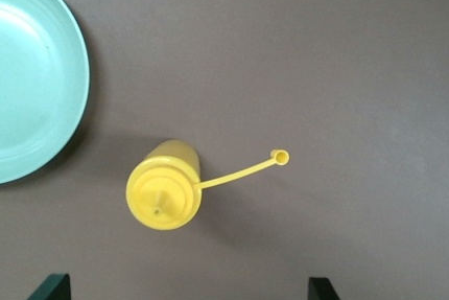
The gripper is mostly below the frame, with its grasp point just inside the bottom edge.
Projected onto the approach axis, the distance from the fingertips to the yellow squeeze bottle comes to 8 centimeters.
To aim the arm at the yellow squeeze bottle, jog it 2 centimeters left and 2 centimeters up.
